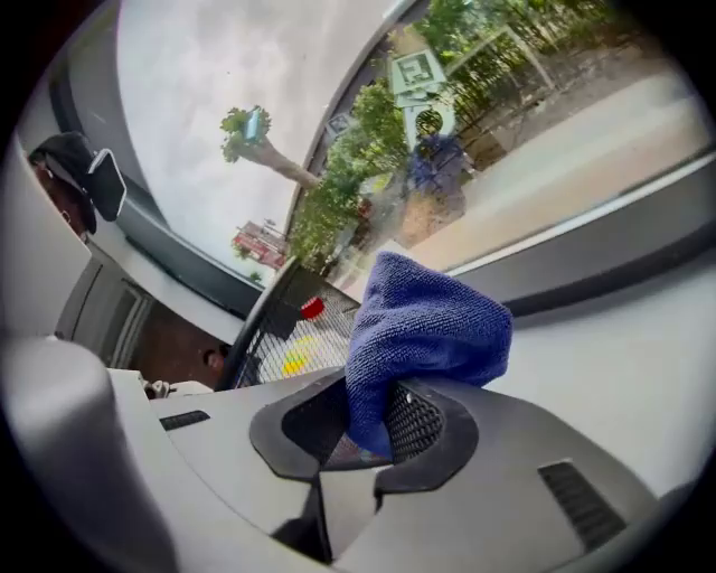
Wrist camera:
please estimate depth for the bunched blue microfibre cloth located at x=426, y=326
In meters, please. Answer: 0.079 meters
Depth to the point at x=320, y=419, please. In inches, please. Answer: 2.8 inches
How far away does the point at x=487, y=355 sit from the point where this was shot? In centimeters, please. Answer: 8.0 centimeters
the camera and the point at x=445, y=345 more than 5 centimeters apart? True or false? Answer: true
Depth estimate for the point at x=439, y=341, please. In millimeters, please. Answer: 80 millimeters
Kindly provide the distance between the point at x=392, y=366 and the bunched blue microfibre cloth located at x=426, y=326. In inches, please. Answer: 1.0 inches
